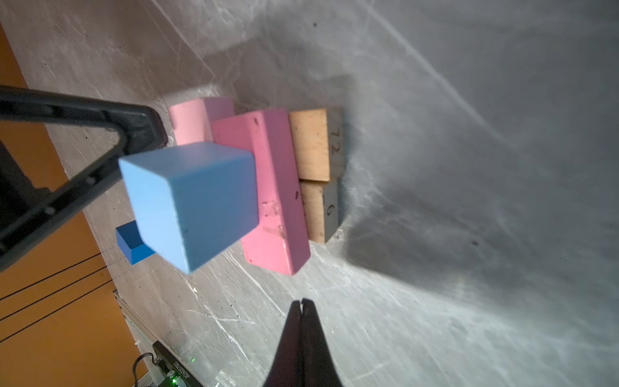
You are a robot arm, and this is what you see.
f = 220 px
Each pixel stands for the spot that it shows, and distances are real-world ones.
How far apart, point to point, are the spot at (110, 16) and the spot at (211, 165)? 18.4 centimetres
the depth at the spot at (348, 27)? 7.6 centimetres
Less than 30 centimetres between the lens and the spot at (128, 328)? Nope
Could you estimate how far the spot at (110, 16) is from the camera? 15.8 centimetres
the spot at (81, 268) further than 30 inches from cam Nope
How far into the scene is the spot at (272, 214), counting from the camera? 8.0 centimetres
